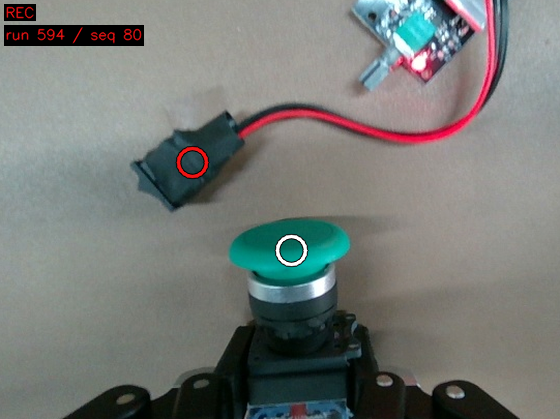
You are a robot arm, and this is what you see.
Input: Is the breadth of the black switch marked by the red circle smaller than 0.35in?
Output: Nope
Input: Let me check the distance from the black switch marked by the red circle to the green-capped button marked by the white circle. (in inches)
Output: 2in
